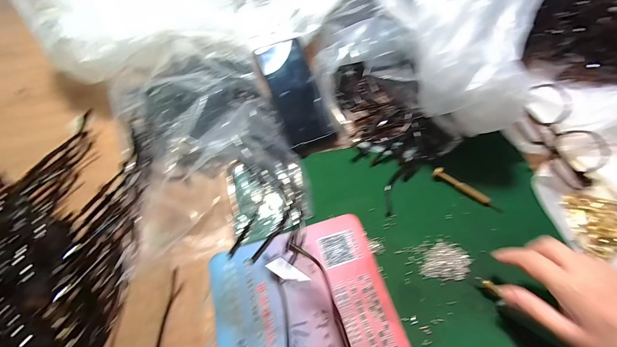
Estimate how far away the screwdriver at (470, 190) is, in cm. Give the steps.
Opposite edges: (432, 172), (500, 209)
Physical span across the line of sight ≈ 10.3 cm
Span in the image = √((500 - 432)² + (209 - 172)²) = 77 px
Focal length ≈ 260 px
Depth = focal length × physical span / span in the image = 260 × 10.3 / 77 = 34.8 cm
